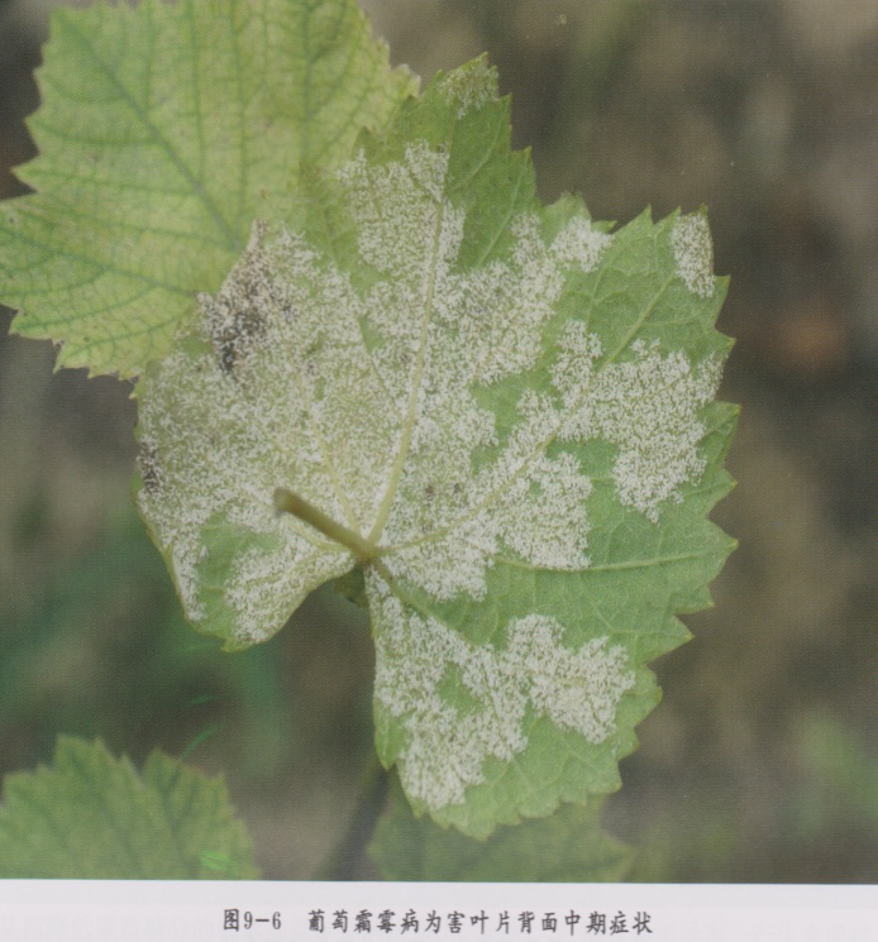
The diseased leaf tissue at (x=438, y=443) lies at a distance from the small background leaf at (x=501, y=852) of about nine centimetres.
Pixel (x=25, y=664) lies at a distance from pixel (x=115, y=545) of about three centimetres.
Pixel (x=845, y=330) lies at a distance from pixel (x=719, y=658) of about seven centimetres.
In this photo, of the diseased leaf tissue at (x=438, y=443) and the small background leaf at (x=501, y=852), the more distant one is the small background leaf.
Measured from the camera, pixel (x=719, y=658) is twenty-seven centimetres away.
